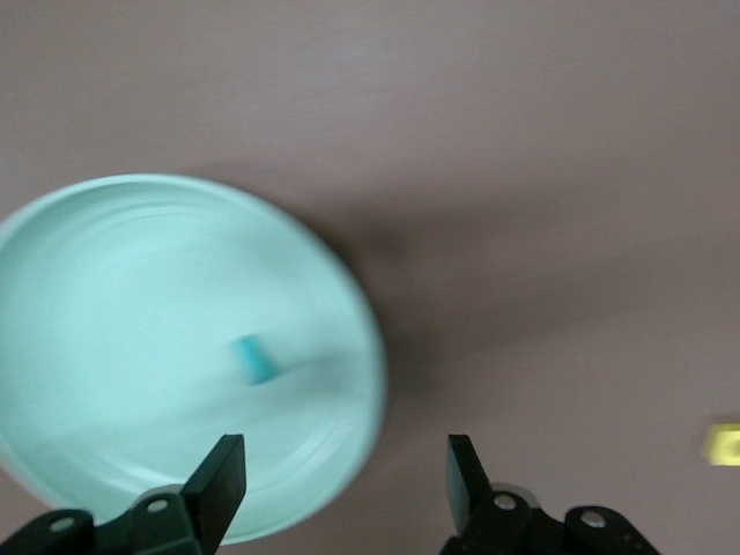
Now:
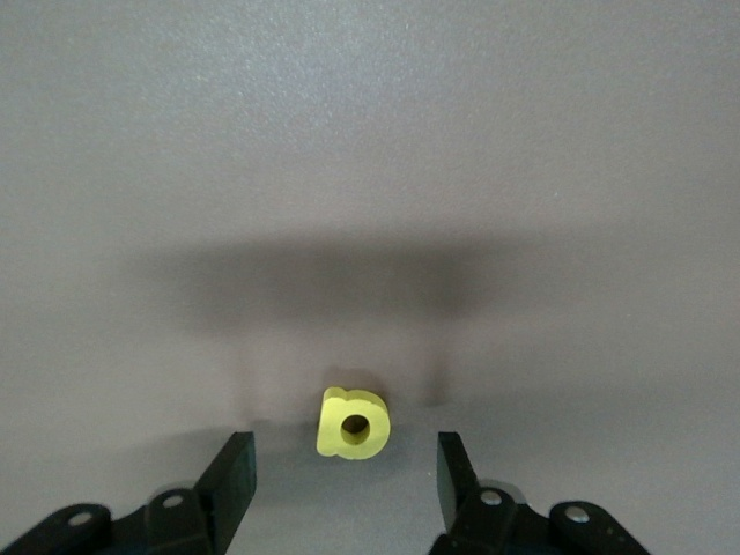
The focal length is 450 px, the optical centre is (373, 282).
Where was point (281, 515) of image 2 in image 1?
[687, 503]
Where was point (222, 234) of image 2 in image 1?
[669, 345]
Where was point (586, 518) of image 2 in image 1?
on the gripper
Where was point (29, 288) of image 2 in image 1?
[554, 391]
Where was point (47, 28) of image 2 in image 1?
[585, 252]
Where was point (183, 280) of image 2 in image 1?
[643, 374]
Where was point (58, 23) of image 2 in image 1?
[591, 248]
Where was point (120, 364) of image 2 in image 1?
[600, 426]
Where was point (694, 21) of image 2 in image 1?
out of view
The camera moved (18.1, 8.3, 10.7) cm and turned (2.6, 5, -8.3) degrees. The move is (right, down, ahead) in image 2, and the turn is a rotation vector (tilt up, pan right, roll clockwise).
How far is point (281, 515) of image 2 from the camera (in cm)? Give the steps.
Same point in image 1: (687, 503)
Lens distortion: small
With the camera's turn undone = (687, 503) rotated by (-2.6, -5, 8.3) degrees = (604, 556)
Disparity in x = 604 - 281 = 323 px
Pixels from centre = 604 - 373 = 231 px
Depth = (focal length * move right - pixels from centre * move ahead) / disparity = (450 * 18.1 - 231 * 10.7) / 323 = (8145 - 2471.7) / 323 = 5673.3 / 323 = 17.6 cm
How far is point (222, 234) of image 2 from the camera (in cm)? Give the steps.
Same point in image 1: (669, 345)
Lens distortion: small
With the camera's turn undone = (669, 345) rotated by (-2.6, -5, 8.3) degrees = (605, 400)
Disparity in x = 605 - 222 = 383 px
Pixels from centre = 605 - 373 = 232 px
Depth = (focal length * move right - pixels from centre * move ahead) / disparity = (450 * 18.1 - 232 * 10.7) / 383 = (8145 - 2482.4) / 383 = 5662.6 / 383 = 14.8 cm
